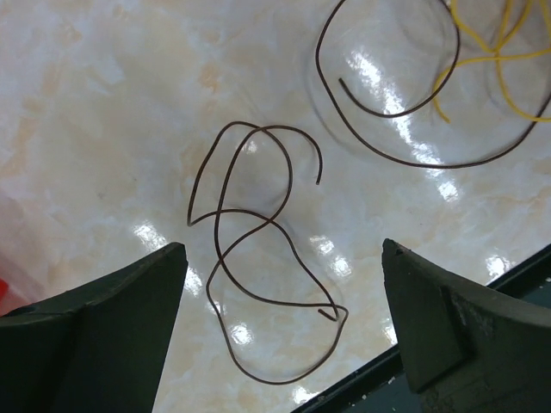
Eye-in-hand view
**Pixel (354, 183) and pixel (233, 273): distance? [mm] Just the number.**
94

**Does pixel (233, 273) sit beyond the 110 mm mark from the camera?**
Yes.

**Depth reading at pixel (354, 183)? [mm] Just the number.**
203

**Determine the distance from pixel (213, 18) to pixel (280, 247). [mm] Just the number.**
136

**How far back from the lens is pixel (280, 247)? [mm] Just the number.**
211

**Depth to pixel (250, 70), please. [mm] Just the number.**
187

